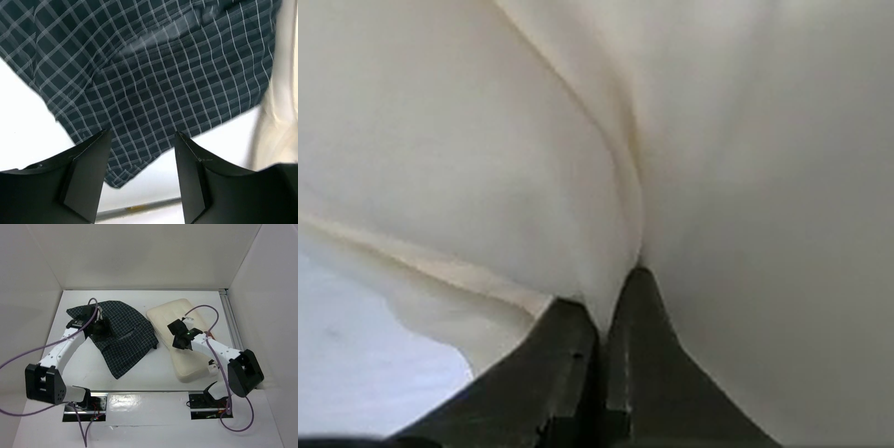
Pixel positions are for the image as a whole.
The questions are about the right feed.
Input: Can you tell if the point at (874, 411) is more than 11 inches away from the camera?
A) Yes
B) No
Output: B
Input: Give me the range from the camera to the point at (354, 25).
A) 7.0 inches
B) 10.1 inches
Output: A
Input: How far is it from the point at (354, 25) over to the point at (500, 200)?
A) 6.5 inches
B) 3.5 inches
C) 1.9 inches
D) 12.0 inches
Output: C
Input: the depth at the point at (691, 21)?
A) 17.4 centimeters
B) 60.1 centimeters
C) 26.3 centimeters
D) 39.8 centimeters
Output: A
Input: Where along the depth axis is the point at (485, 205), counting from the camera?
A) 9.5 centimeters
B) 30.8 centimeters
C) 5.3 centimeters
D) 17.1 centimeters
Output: D
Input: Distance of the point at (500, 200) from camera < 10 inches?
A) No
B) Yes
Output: B
